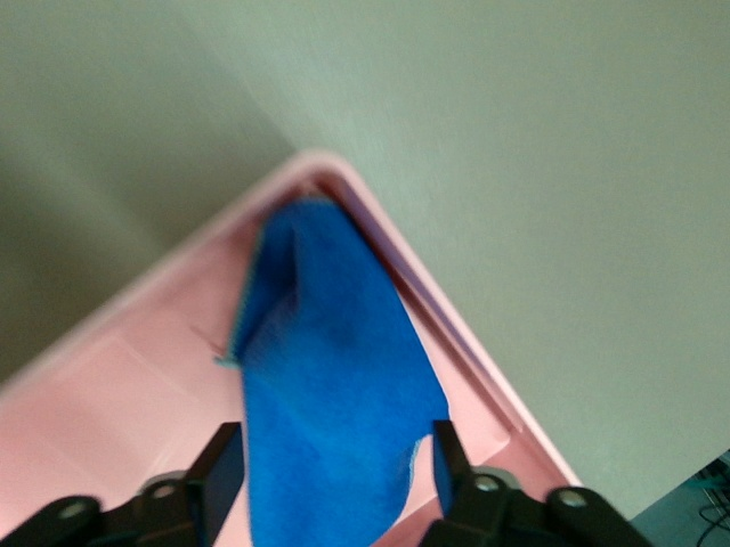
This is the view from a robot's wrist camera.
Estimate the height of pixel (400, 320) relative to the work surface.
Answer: 1.9 cm
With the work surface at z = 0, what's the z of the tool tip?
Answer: 9.1 cm
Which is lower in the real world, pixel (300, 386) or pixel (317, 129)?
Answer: Pixel (317, 129)
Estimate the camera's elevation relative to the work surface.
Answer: 23.5 cm
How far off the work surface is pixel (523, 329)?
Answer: 0.0 cm
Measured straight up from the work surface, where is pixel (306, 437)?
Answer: 1.7 cm
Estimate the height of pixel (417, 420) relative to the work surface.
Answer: 2.1 cm
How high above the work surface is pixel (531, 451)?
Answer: 1.6 cm
